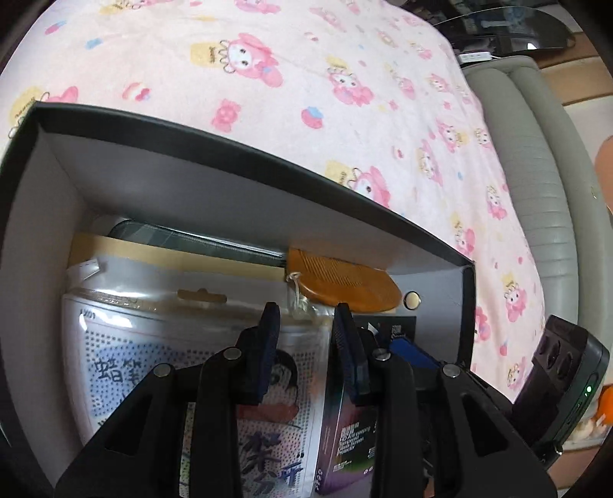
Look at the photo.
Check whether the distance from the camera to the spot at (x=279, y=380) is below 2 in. no
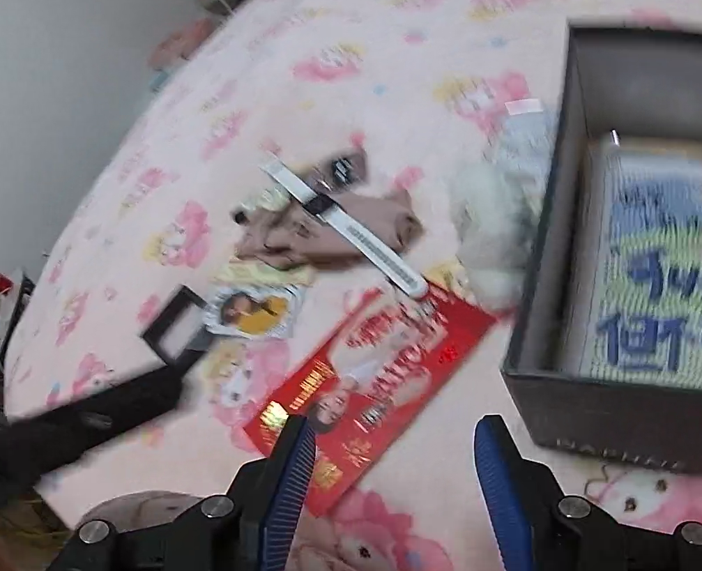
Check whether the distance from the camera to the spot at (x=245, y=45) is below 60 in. yes
